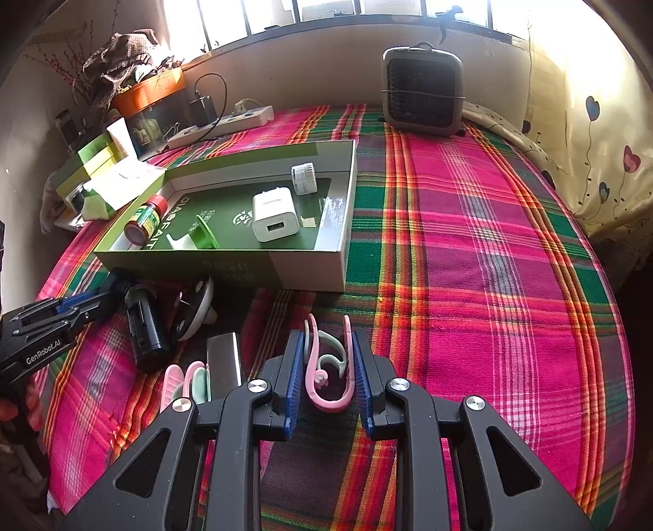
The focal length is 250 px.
For the white charger near (273, 213), the width is 1.2 in.
The distance between the lens and the box near (216, 188) is 10.1 in.
The pink-and-white U-shaped clip appears at a camera distance of 4.2 in.
The distance from the camera to the plaid cloth near (477, 282) is 5.5 in.
